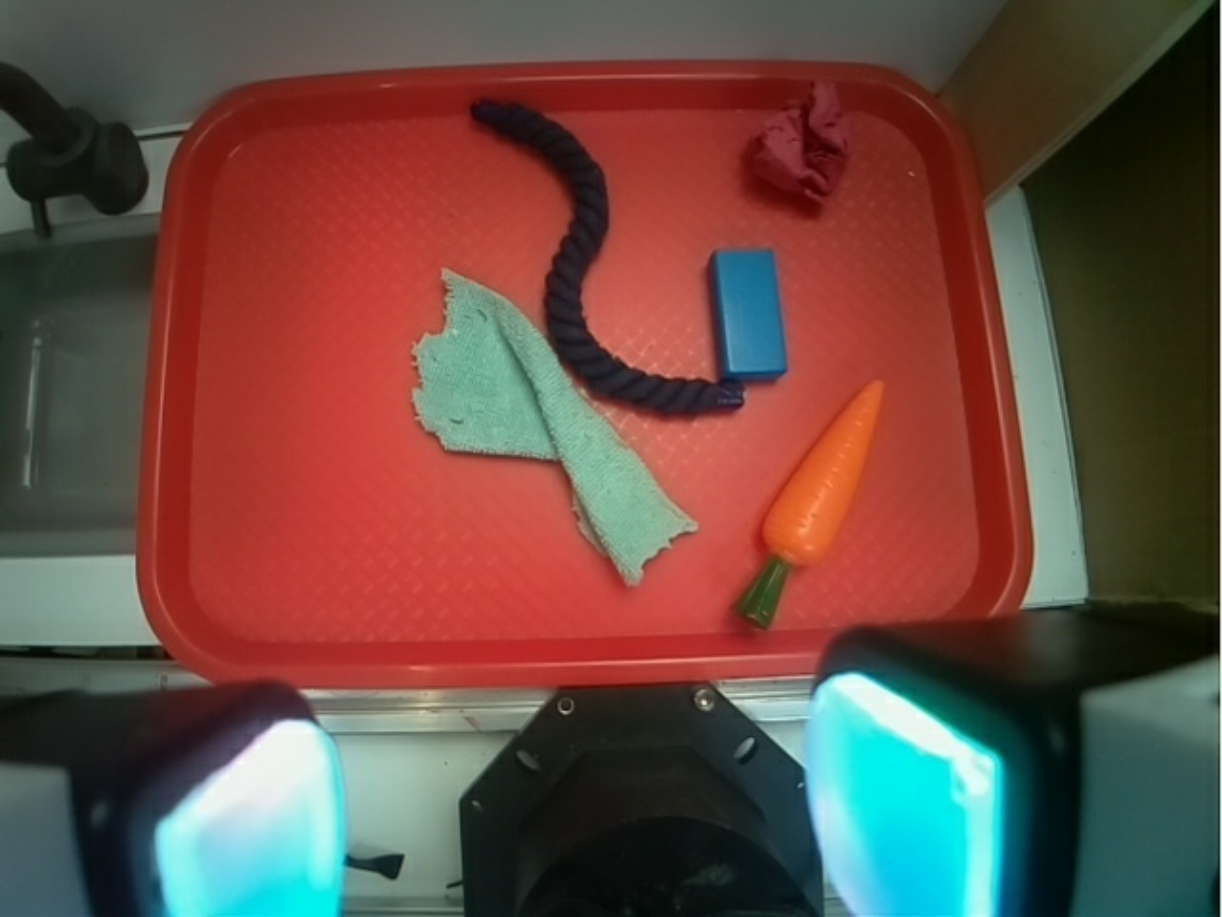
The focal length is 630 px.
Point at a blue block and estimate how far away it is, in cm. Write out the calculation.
Location: (749, 312)
Edge pixels: (743, 250), (755, 380)
Size in the image = √((755 - 743)² + (380 - 250)²) = 131 px
Physical size ≈ 6.2 cm
Depth = focal length · physical size / size in the image = 630 · 6.2 / 131 = 29.8 cm
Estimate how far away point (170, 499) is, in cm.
28.1
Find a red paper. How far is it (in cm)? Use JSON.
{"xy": [800, 146], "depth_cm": 28.5}
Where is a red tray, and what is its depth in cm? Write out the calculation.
Location: (306, 575)
Edge pixels: (147, 383), (1006, 365)
Size in the image = √((1006 - 147)² + (383 - 365)²) = 859 px
Physical size ≈ 40.4 cm
Depth = focal length · physical size / size in the image = 630 · 40.4 / 859 = 29.6 cm
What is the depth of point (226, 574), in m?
0.29
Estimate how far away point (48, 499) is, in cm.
29.3
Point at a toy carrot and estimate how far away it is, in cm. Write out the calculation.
Location: (821, 493)
Edge pixels: (752, 624), (871, 384)
Size in the image = √((871 - 752)² + (624 - 384)²) = 268 px
Physical size ≈ 12.5 cm
Depth = focal length · physical size / size in the image = 630 · 12.5 / 268 = 29.4 cm
